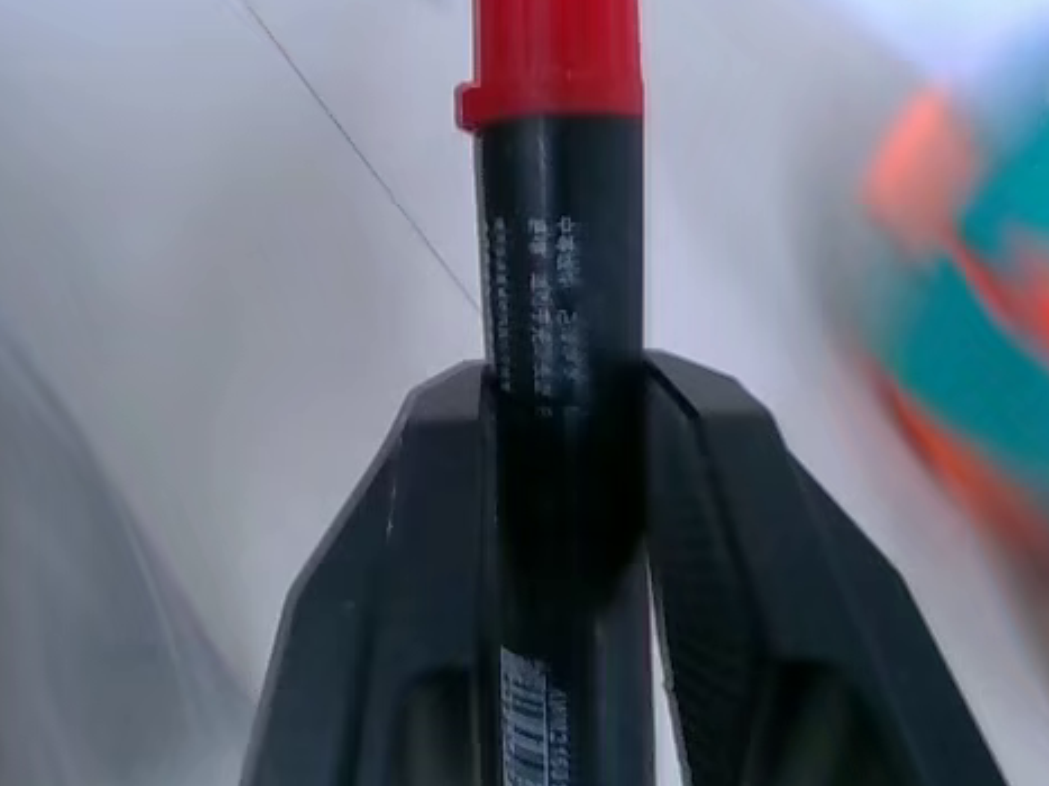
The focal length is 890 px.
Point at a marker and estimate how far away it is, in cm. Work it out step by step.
Position in the image: (553, 111)
Opposite edges: (486, 322), (641, 320)
Apparent span = √((641 − 486)² + (322 − 320)²) = 155 px
Real span ≈ 1.6 cm
Distance = focal length × real span / apparent span = 890 × 1.6 / 155 = 9.2 cm
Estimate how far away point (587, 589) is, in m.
0.092
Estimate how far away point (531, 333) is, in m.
0.090
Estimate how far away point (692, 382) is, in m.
0.085
